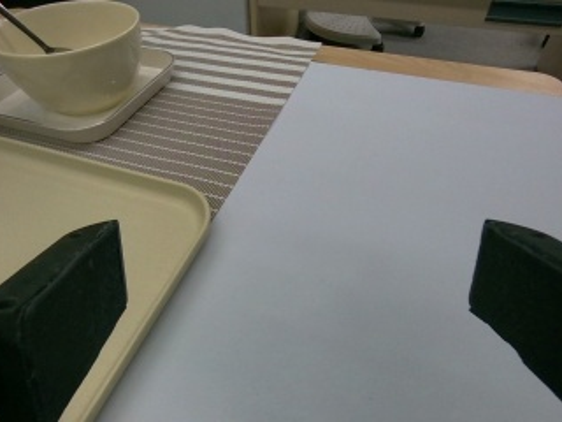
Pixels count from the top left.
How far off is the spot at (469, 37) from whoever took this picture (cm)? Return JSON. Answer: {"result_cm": 193.6}
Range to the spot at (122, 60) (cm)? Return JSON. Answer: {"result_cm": 30.1}
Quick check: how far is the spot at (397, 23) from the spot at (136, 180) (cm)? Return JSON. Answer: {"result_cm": 199.8}
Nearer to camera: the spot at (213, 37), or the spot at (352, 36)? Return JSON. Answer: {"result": "spot at (213, 37)"}
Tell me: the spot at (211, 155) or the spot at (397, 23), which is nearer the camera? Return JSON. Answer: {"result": "spot at (211, 155)"}
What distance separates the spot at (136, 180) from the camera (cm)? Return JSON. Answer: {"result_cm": 25.7}
